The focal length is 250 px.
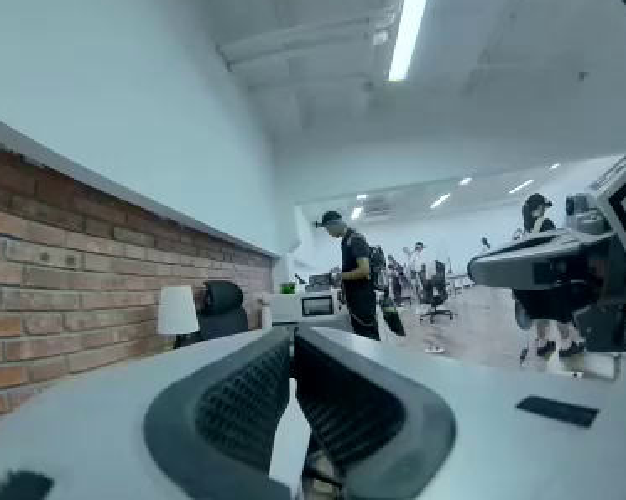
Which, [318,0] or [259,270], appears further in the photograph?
[259,270]

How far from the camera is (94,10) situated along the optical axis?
385 mm

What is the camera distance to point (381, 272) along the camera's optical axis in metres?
2.453

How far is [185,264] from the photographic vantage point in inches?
47.32

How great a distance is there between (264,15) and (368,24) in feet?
2.680

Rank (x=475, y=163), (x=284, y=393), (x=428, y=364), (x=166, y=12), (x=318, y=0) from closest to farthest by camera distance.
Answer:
(x=428, y=364) → (x=284, y=393) → (x=166, y=12) → (x=318, y=0) → (x=475, y=163)

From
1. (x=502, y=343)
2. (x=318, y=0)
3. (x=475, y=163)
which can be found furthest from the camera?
(x=475, y=163)

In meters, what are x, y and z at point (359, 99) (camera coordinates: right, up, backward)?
(0.623, 1.854, -2.822)

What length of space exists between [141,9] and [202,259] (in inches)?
49.67

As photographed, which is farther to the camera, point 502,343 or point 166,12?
point 502,343

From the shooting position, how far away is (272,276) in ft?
10.060

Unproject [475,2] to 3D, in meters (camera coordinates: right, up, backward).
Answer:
(1.573, 2.153, -1.460)

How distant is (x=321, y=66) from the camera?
82.12 inches

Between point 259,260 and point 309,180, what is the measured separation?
1.300 m

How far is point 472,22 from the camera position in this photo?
169.7 cm

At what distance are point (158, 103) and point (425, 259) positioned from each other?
199.91 inches

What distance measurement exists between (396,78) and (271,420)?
9.245 feet

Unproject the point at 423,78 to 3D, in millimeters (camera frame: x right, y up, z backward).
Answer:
(1406, 2036, -2561)

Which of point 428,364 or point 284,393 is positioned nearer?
point 428,364

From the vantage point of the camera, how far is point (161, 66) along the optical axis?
2.550 feet

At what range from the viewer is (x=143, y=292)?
0.874m

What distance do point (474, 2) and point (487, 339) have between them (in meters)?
3.813

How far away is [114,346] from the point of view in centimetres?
69.3
